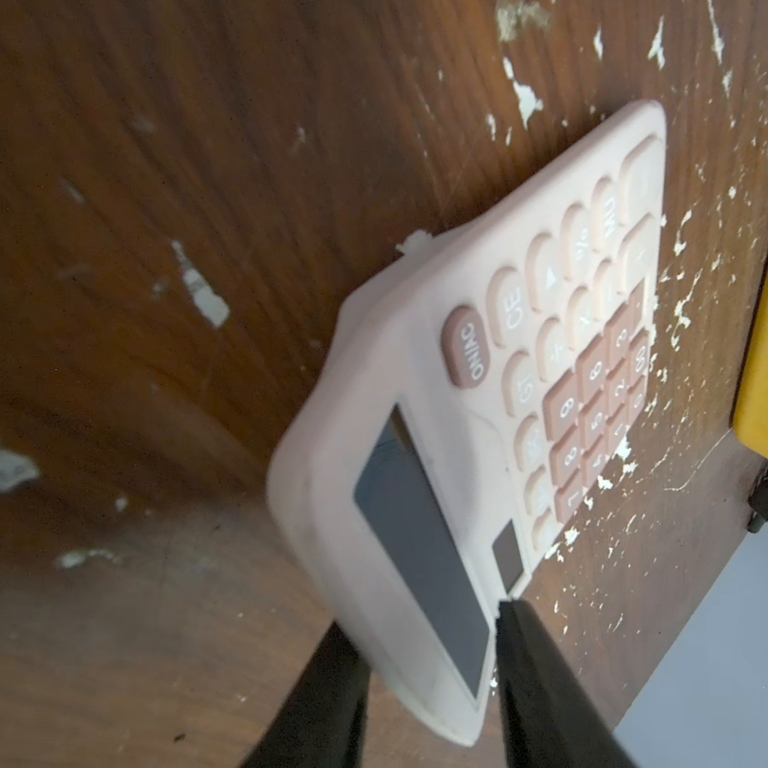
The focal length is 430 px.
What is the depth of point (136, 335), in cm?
7.2
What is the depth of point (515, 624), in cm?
8.5
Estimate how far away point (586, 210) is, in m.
0.111
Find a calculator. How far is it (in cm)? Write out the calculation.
Position in the image: (472, 409)
Endpoints: (350, 637), (618, 110)
Size in pixels = √((618 - 350)² + (637 - 110)²) = 591 px
True size ≈ 13.0 cm
Distance from the camera = focal length × true size / size in pixels = 430 × 13.0 / 591 = 9.5 cm
